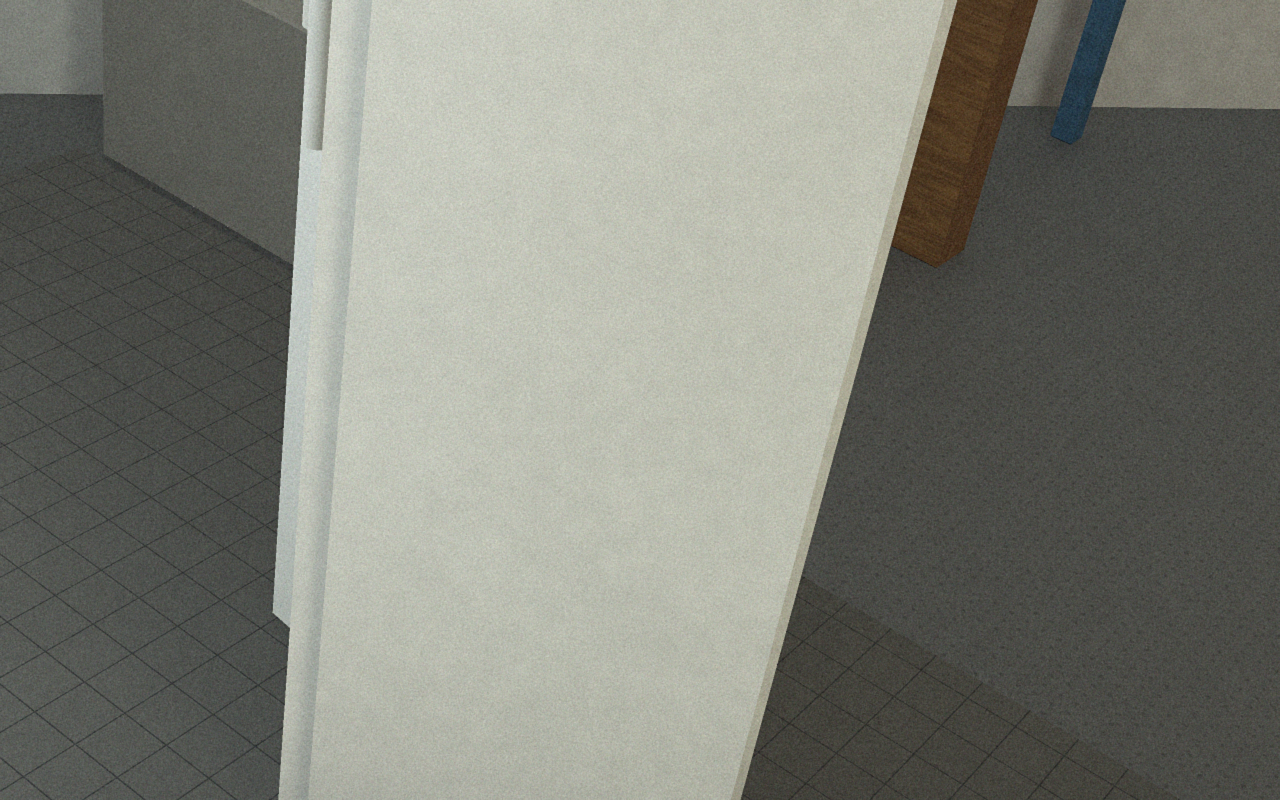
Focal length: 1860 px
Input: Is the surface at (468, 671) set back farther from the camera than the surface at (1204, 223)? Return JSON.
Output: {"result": false}
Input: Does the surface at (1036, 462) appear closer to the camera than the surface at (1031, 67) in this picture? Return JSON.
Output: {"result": true}
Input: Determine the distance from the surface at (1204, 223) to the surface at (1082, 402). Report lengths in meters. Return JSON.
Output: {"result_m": 0.72}
